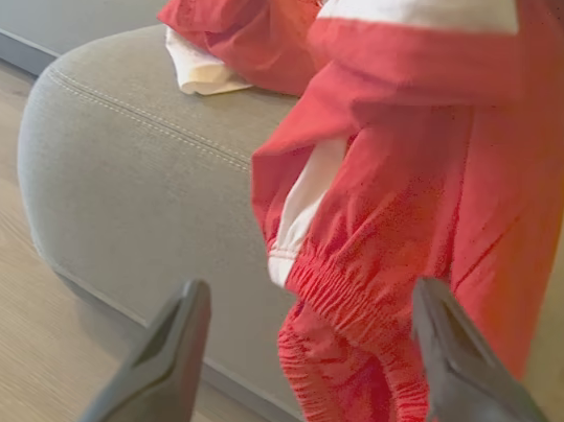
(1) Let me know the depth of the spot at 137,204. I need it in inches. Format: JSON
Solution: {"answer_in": 19}
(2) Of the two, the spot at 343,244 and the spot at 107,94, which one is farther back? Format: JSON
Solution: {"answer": "spot at 107,94"}
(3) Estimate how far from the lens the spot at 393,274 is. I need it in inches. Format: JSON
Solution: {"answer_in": 7}
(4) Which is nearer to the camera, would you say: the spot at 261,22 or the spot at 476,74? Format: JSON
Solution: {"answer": "spot at 476,74"}
